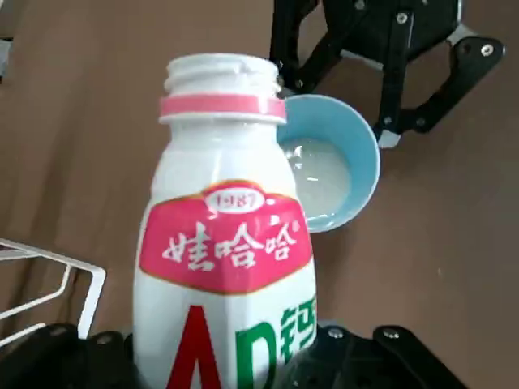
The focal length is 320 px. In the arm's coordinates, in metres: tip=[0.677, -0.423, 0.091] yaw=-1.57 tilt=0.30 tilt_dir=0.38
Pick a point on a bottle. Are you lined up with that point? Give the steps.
Bottle: at (226, 267)
Where the gripper would land: (266, 281)
Offset right in the image ≈ 0.010 m, ignoring height (the point only appears left of the landing spot because of the viewpoint)
Offset up in the image ≈ 0.021 m
Image right, in the arm's axes = (cos(yaw), sin(yaw)) = (cos(-1.57), sin(-1.57)) = (0.001, -1.000)
Image up, in the arm's axes = (-sin(yaw), cos(yaw)) = (1.000, 0.001)
Move = offset right × image right + offset up × image up = 0.010 × (0.001, -1.000) + 0.021 × (1.000, 0.001) = (0.021, -0.010) m
New position = tip + move = (0.677, -0.423) + (0.021, -0.010) = (0.698, -0.433) m
Length of the move = √(0.021² + (-0.010)²) = 0.023 m
Lined up (within 0.02 m)? 0.023 ≥ 0.02, so no
